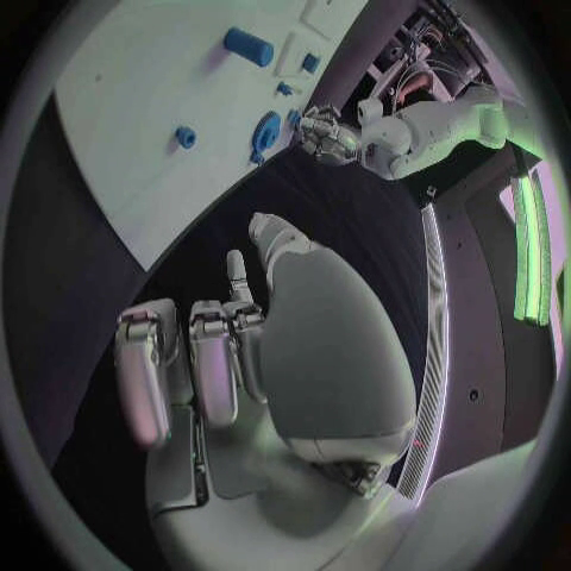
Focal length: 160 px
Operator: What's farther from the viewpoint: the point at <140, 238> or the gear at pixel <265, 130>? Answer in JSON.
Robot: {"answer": "gear at pixel <265, 130>"}
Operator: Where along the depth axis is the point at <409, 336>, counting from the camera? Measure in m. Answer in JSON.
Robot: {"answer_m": 1.014}
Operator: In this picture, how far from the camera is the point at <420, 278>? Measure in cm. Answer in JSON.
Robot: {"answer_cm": 130.7}
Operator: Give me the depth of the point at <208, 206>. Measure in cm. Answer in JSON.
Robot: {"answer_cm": 24.1}
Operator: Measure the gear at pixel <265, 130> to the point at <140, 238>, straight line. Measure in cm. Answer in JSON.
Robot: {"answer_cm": 21.5}
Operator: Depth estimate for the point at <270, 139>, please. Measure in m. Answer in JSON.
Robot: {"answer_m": 0.225}
